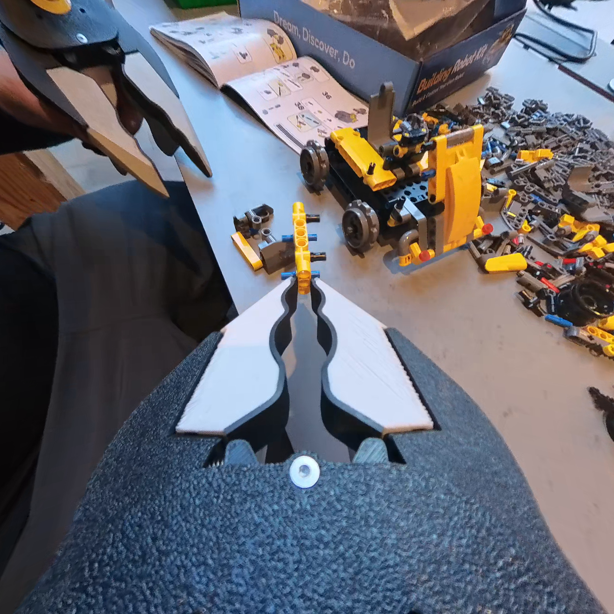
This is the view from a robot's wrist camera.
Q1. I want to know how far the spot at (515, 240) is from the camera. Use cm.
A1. 23.0 centimetres

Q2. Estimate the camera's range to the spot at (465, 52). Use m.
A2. 0.295 metres

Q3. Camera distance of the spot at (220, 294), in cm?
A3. 43.8 centimetres

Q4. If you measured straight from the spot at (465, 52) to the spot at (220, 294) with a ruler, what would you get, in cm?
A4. 44.9 centimetres

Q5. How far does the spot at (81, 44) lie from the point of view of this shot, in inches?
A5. 7.4 inches

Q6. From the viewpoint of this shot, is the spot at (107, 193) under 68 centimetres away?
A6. yes

